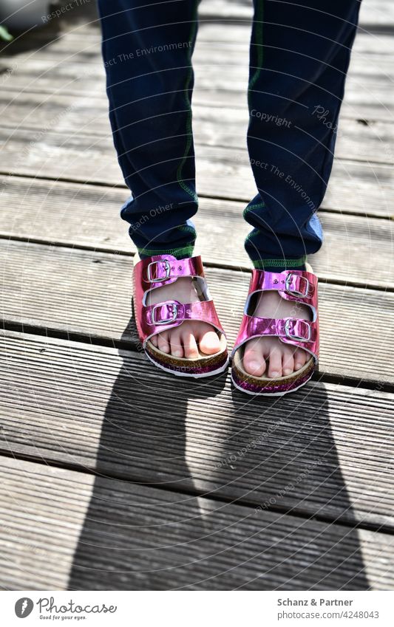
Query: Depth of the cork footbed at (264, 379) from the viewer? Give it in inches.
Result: Estimated at 33.9 inches.
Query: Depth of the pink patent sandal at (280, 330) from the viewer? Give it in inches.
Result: Estimated at 35.0 inches.
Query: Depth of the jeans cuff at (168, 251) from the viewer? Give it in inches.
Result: Estimated at 36.8 inches.
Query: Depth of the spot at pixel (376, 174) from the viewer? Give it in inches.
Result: Estimated at 48.2 inches.
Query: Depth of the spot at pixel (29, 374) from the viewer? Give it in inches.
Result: Estimated at 34.9 inches.
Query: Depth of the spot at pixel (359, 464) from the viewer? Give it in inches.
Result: Estimated at 31.8 inches.
